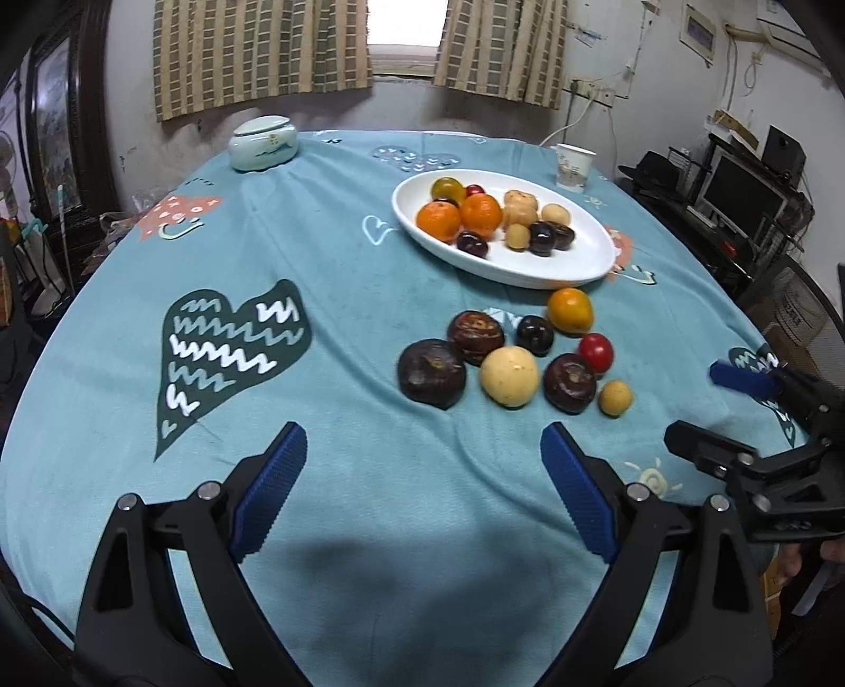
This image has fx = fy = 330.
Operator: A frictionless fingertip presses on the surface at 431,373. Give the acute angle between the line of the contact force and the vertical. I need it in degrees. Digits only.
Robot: 7
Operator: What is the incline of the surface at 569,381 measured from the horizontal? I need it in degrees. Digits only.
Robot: 8
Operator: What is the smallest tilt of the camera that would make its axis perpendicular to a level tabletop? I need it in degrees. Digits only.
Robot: 41
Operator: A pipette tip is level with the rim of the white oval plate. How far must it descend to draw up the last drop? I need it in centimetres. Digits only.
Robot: 3.0
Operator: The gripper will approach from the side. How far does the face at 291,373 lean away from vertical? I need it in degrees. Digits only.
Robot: 90
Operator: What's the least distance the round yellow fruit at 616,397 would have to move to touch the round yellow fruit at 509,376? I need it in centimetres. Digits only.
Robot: 5.4
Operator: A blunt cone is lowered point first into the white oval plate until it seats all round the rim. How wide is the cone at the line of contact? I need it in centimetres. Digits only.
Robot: 24.2
